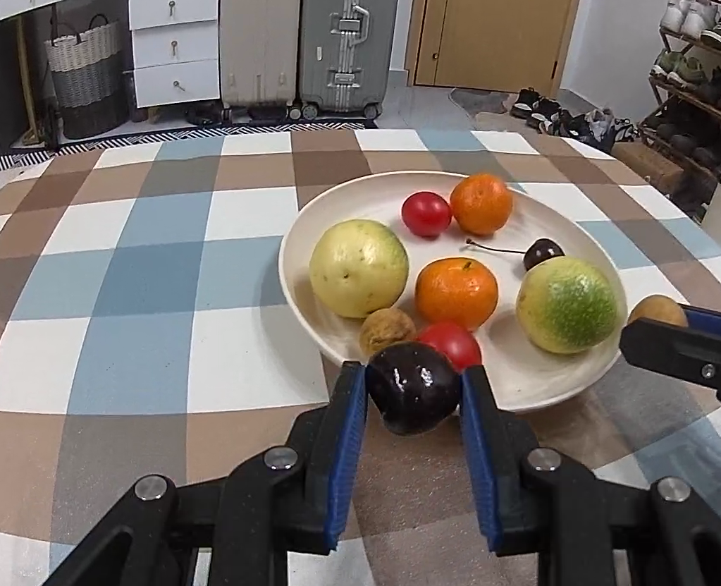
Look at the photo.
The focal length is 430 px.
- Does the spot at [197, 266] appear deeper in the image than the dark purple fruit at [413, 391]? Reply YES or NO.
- YES
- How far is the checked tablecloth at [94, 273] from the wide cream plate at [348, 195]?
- 21 centimetres
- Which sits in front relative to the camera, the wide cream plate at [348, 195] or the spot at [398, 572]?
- The spot at [398, 572]
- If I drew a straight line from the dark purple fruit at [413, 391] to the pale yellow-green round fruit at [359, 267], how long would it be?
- 10 centimetres
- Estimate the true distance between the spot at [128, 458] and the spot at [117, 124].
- 226 centimetres
